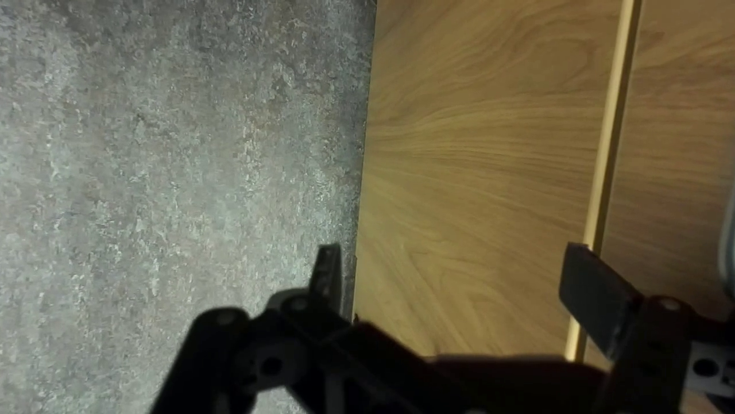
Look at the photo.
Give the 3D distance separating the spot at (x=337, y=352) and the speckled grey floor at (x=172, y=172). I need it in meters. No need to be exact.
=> Around 0.78m, point to point.
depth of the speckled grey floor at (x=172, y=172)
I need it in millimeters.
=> Around 780mm.
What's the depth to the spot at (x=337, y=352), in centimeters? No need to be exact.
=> 9cm.
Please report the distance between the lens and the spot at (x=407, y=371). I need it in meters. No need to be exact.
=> That's 0.08m.
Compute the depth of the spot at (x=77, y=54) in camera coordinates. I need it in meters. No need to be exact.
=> Roughly 0.72m.
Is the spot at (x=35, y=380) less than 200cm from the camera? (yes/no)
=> Yes
